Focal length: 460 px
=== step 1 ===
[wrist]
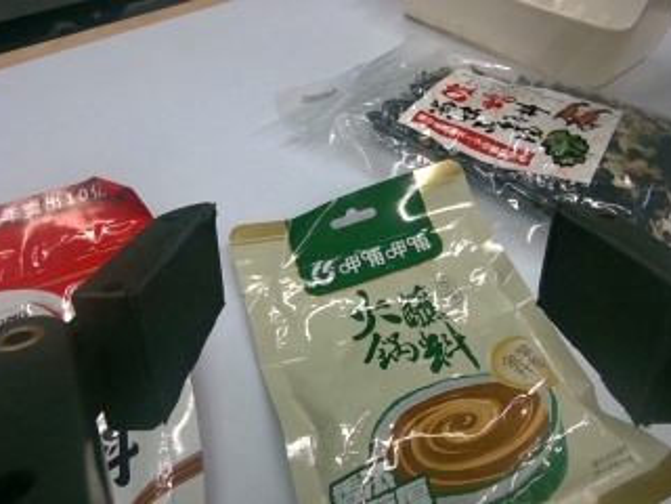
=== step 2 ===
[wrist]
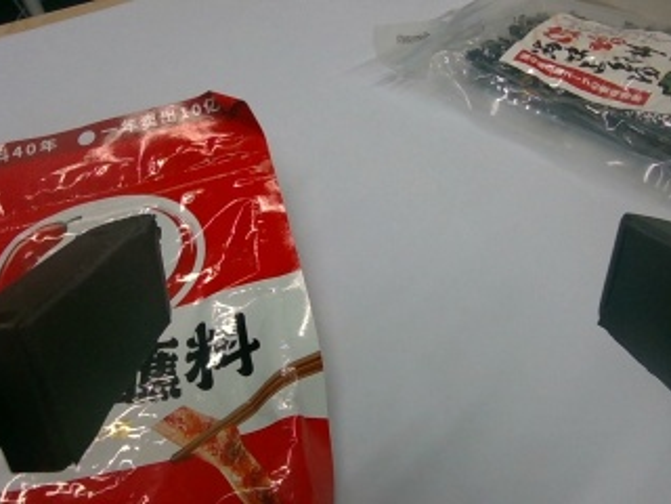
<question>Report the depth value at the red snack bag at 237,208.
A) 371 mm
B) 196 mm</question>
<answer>B)</answer>
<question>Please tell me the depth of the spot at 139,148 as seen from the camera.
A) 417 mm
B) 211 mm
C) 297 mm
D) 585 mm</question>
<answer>B)</answer>
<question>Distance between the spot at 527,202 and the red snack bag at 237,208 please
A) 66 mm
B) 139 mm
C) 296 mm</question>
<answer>B)</answer>
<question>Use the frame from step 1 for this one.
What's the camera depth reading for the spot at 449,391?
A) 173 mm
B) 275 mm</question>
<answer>A)</answer>
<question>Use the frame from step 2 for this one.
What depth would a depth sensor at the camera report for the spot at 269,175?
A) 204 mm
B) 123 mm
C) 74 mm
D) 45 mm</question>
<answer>A)</answer>
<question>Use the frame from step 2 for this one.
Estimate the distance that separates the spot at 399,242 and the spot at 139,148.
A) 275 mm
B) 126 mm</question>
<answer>B)</answer>
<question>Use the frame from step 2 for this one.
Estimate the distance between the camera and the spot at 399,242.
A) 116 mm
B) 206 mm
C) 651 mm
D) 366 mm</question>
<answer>B)</answer>
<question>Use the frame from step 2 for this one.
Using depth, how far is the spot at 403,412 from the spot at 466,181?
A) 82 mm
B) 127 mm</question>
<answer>B)</answer>
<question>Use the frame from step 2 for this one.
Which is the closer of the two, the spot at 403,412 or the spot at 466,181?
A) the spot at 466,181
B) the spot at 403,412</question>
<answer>B)</answer>
